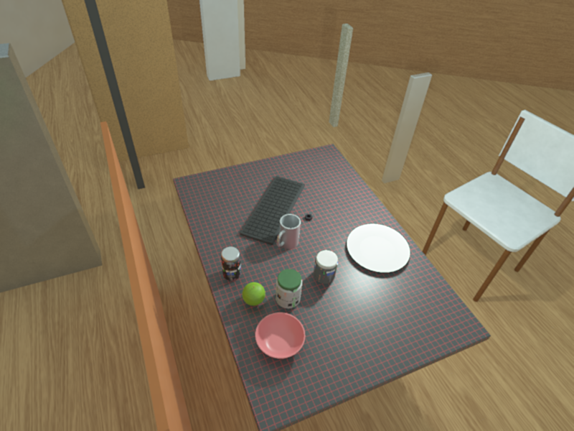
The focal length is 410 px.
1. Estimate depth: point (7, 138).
That's 1.62 metres.
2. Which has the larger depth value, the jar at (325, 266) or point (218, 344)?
That's point (218, 344).
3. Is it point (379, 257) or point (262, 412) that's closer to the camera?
Should be point (262, 412).
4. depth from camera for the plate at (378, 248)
That's 1.50 metres.
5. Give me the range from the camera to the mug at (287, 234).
About 1.42 metres.
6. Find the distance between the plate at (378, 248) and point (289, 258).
0.33 metres
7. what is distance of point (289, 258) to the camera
1.45 metres.
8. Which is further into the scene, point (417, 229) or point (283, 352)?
Point (417, 229) is further.
